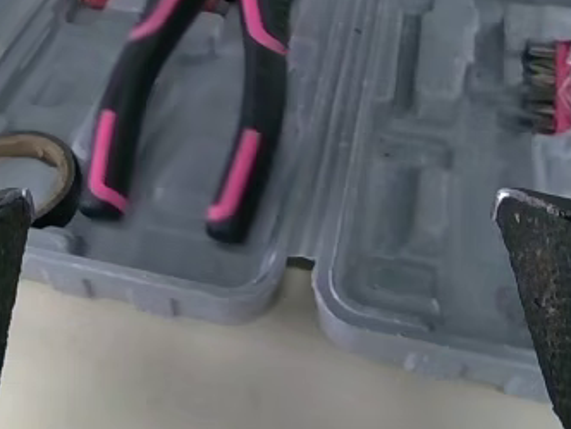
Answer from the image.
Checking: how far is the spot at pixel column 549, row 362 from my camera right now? 3.7in
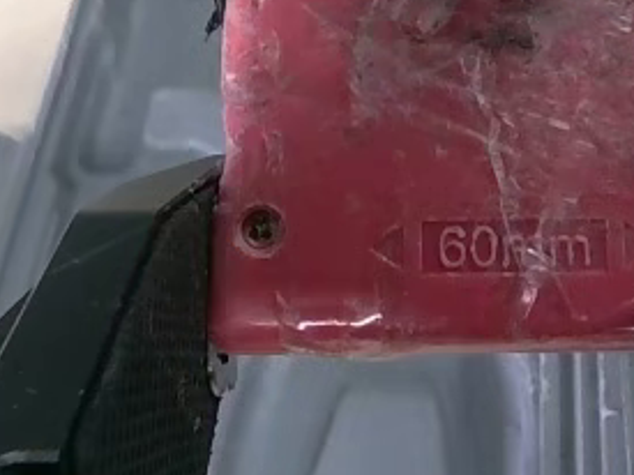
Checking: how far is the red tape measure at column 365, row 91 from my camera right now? 3.5in
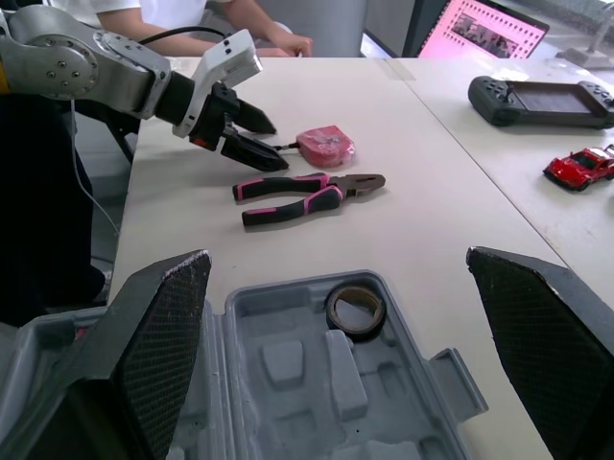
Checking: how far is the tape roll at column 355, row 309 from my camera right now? 11.0in
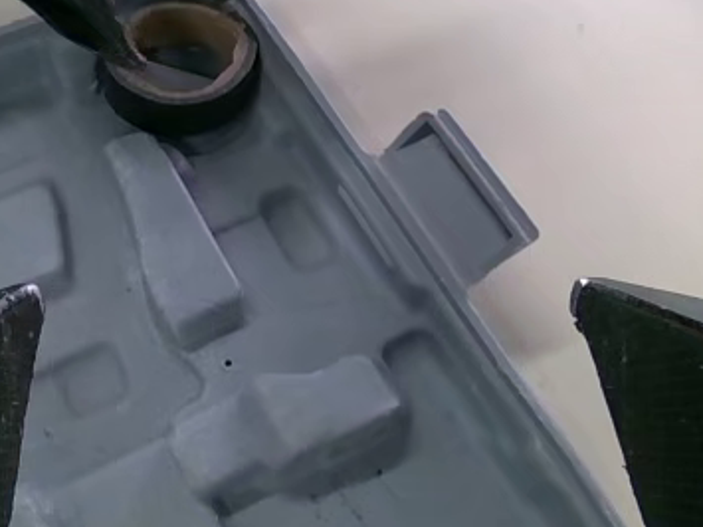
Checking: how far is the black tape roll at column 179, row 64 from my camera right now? 8.3in
